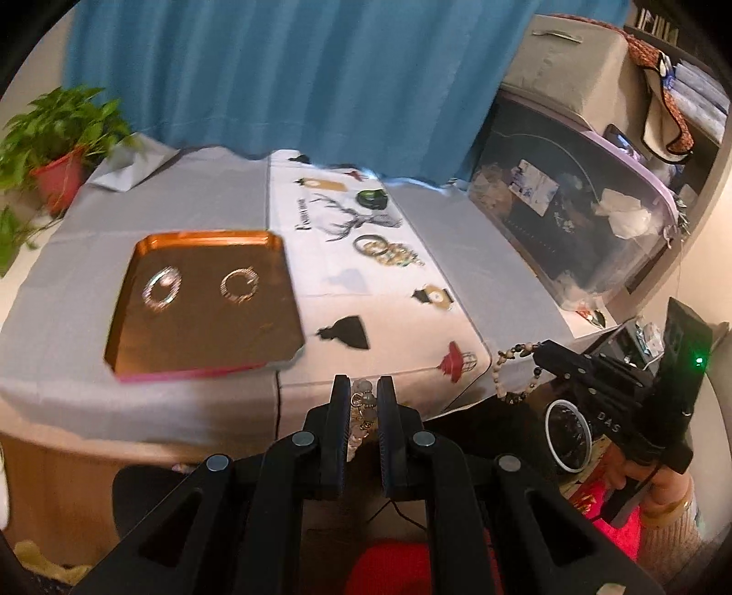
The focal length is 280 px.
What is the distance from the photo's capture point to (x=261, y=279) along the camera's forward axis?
374mm

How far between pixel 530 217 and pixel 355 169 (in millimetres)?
530

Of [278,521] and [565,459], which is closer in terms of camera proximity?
[278,521]

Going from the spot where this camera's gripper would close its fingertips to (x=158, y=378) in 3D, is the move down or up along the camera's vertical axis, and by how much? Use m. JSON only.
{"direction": "down", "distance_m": 0.036}

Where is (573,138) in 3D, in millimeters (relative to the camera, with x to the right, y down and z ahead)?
(521, -430, 457)

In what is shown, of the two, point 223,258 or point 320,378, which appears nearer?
point 320,378

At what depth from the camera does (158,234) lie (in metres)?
0.349

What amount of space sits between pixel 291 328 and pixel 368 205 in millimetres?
395

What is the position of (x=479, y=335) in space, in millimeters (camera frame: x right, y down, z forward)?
(188, 41, 434)

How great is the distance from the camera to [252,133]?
573 mm

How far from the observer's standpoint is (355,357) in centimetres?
33.7

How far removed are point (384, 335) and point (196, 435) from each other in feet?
0.927

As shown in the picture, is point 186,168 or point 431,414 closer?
point 431,414

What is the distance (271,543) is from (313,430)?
43mm

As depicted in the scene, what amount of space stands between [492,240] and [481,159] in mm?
341

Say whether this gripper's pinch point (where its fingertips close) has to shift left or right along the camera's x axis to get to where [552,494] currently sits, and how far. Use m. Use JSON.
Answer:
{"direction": "right", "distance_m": 0.045}

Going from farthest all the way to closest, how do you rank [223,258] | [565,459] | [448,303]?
[565,459]
[448,303]
[223,258]

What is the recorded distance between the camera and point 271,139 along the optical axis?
62.3 cm

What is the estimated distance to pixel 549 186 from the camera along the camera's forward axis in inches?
22.56

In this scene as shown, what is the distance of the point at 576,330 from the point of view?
0.566 meters

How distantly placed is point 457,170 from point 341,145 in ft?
1.268

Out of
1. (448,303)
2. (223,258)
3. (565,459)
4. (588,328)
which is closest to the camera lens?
(223,258)

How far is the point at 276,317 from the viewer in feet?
1.122

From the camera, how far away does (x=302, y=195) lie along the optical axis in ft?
1.868

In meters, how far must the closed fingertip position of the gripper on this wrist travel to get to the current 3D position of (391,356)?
0.228

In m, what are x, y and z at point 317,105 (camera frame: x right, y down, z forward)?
(-0.121, -0.532, 0.583)

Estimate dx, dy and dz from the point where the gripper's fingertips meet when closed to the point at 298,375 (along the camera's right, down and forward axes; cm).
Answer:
(-7.3, 3.6, 16.9)
